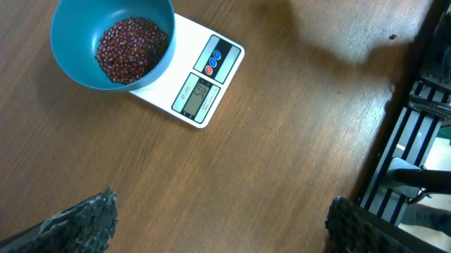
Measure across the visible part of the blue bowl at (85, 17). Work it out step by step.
Actual size: about 16.6 cm
Opposite edges: (51, 45), (175, 45)
Apparent size = 175 - 51 = 124 px
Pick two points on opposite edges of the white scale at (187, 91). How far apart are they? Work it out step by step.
Actual size: about 15.3 cm
Opposite edges: (167, 112), (211, 30)
Apparent size = sqrt((211 - 167)^2 + (112 - 30)^2) = 93 px
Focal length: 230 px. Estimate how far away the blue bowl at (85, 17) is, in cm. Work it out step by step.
Depth = focal length * actual size / apparent size = 230 * 16.6 / 124 = 30.8 cm
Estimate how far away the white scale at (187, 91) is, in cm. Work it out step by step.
Depth = focal length * actual size / apparent size = 230 * 15.3 / 93 = 37.8 cm
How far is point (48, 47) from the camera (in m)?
0.41
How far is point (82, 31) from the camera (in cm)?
33.9
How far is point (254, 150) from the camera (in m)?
0.37
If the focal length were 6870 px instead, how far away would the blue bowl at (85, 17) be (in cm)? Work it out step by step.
Depth = focal length * actual size / apparent size = 6870 * 16.6 / 124 = 919.7 cm
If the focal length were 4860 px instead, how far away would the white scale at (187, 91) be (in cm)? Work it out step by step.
Depth = focal length * actual size / apparent size = 4860 * 15.3 / 93 = 799.5 cm
